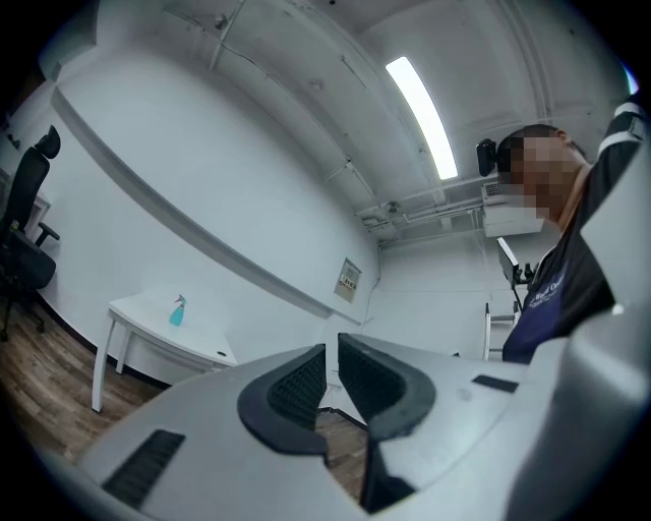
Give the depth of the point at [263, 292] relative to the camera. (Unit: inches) 60.0 inches
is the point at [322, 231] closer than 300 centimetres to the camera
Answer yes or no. Yes
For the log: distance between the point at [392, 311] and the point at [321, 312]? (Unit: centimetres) 111.7 centimetres
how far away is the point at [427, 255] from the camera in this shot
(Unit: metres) 2.347 metres
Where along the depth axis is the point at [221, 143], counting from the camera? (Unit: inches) 44.1 inches
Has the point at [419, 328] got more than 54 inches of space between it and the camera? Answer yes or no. Yes
